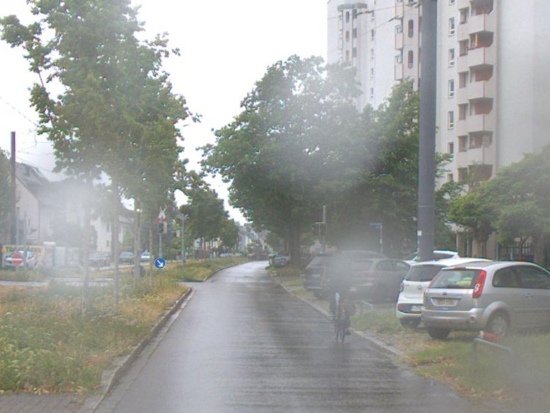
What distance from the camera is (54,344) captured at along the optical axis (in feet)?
47.7

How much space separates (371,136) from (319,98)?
524 centimetres

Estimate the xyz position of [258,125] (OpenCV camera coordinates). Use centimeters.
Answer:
(-109, -536, 7600)

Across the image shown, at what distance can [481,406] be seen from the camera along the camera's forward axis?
11.0m

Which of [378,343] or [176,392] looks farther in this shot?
[378,343]

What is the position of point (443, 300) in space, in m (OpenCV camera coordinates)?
(3.16, 1.68, 20.11)

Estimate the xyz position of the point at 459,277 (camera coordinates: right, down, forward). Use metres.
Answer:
(3.45, 1.27, 20.07)

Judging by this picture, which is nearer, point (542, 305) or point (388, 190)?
point (542, 305)

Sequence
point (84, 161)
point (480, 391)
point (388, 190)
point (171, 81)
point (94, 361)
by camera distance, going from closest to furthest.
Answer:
point (480, 391) → point (94, 361) → point (84, 161) → point (171, 81) → point (388, 190)

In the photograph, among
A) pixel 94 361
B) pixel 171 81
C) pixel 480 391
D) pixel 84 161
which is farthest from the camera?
pixel 171 81

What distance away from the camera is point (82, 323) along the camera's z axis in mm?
17840

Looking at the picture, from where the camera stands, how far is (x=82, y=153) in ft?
63.6

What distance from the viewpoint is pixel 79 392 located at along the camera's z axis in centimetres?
1167

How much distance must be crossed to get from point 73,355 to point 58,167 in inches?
274

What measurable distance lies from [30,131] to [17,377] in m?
7.03

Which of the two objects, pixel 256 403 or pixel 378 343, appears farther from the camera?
pixel 378 343

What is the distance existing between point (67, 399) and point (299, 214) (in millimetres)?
68439

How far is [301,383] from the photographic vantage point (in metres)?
13.0

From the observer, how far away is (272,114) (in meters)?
77.2

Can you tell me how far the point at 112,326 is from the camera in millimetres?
18244

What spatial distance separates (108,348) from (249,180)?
62621 millimetres

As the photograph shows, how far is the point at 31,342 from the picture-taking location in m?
13.9

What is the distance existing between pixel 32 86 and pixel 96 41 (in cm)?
154
